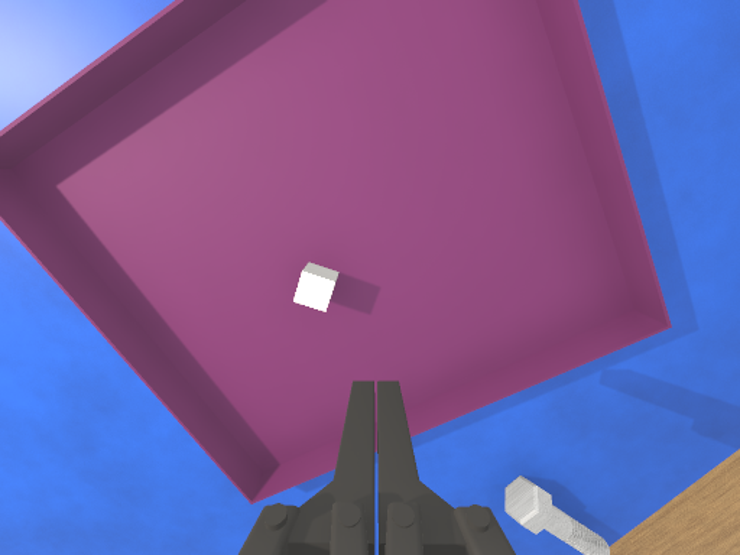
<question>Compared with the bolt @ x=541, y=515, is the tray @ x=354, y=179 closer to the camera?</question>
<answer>yes</answer>
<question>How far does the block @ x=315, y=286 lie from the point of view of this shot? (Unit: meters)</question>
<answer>around 0.194m</answer>
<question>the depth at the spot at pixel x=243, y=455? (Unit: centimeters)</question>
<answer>around 25.5cm</answer>
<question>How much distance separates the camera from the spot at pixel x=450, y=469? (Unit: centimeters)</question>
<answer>around 26.7cm</answer>
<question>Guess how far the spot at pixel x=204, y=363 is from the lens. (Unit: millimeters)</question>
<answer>around 235mm</answer>
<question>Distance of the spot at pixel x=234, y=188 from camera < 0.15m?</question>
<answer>no</answer>
